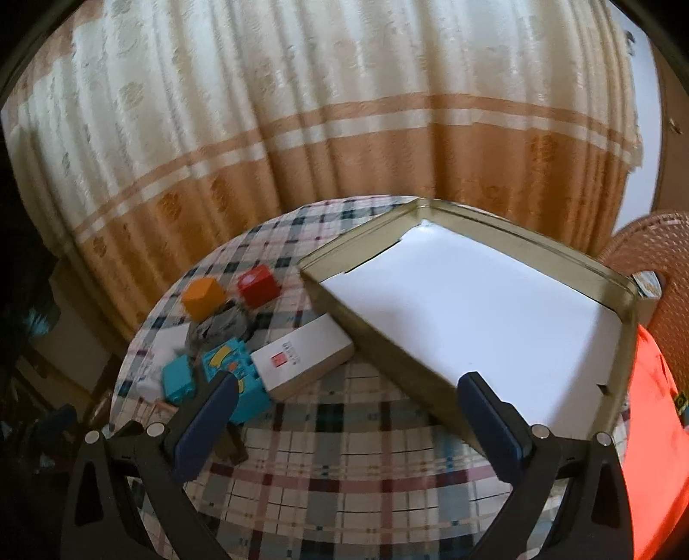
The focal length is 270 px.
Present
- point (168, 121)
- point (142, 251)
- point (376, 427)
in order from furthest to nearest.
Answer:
1. point (142, 251)
2. point (168, 121)
3. point (376, 427)

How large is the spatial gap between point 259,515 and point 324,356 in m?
0.133

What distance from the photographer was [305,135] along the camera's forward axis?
43.5 cm

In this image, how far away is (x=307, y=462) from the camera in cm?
15.9

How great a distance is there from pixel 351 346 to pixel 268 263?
0.209 m

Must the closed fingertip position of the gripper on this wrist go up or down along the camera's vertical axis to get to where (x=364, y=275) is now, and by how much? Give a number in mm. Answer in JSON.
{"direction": "up", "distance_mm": 60}

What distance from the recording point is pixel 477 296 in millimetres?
233

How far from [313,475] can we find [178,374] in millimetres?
148

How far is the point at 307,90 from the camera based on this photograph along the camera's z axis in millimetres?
370

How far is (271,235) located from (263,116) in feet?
0.842

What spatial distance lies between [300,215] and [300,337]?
0.955 feet

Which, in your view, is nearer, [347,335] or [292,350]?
[292,350]

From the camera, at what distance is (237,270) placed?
0.357 meters

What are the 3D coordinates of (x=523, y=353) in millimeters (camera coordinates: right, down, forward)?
(141, 45, 174)

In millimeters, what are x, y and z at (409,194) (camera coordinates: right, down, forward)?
(120, -197, 474)

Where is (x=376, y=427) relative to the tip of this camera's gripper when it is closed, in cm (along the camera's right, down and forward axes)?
(1.9, 5.8, 4.4)

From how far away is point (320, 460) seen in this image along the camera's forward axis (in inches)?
6.28

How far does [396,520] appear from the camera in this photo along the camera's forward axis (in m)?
0.116

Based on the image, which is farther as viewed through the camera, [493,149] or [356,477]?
[493,149]

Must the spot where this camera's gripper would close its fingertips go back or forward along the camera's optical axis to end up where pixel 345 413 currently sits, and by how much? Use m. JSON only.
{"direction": "forward", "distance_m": 0.057}

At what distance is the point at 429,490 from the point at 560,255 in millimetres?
244

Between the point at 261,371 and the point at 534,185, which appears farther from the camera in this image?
the point at 534,185

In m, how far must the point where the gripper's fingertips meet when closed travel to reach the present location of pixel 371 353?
0.078

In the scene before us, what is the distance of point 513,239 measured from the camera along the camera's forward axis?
0.811 feet

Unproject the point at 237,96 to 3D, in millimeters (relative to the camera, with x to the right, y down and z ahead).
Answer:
(-210, -381, 364)

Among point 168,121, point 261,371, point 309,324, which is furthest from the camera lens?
point 168,121

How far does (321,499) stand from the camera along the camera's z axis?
0.135m
